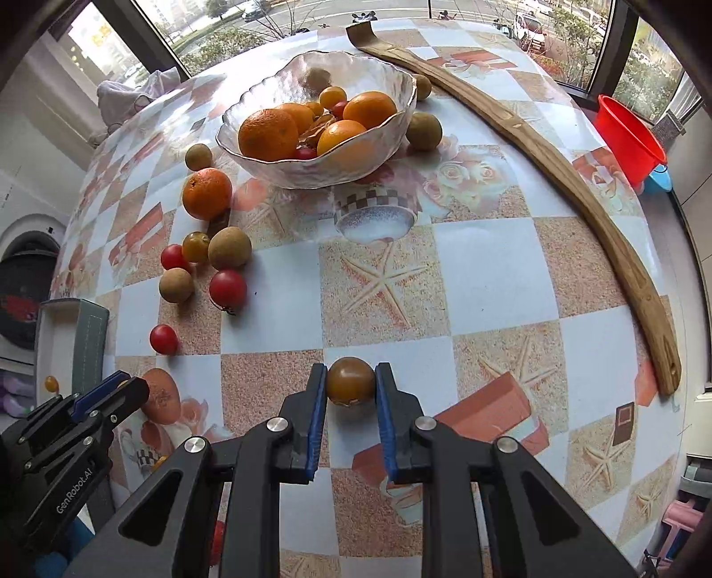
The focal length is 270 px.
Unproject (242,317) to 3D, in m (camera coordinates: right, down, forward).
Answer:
(-0.064, 0.008, 0.155)

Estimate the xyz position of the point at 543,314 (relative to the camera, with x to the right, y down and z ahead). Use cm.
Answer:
(10.5, 0.6, 12.1)

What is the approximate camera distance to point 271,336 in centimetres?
14.8

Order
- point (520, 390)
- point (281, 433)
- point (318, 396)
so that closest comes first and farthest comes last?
point (281, 433)
point (318, 396)
point (520, 390)

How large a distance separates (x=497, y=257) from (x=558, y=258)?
0.042m

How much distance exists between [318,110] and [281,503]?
0.873 ft

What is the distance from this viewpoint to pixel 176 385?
0.153 metres

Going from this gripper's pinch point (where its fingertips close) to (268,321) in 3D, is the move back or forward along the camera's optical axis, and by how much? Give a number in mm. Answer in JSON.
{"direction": "forward", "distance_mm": 21}

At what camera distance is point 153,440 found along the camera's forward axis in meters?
0.147

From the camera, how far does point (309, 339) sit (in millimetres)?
143

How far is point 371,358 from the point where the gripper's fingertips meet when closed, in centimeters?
1.5

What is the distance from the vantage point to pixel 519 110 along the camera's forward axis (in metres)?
0.154

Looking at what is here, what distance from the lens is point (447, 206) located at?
0.147 m

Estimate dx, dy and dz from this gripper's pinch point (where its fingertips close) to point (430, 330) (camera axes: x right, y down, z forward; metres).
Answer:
(0.039, -0.023, 0.003)

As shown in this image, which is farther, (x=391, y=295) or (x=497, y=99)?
(x=497, y=99)

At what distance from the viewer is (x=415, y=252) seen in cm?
14.4

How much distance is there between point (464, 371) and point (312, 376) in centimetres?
7.4

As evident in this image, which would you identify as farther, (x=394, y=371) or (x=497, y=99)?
(x=497, y=99)

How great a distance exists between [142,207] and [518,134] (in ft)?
1.126

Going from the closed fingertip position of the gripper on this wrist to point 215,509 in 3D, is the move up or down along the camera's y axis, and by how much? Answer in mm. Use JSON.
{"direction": "down", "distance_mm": 21}

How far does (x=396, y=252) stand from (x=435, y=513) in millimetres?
126

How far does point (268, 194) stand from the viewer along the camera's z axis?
0.175 m

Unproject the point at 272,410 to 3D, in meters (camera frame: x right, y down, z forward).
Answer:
(-0.042, 0.058, 0.138)

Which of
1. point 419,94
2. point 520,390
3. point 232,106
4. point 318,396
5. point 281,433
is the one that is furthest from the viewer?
point 419,94

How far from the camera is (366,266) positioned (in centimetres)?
14.7

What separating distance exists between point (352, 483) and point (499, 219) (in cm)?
16.8
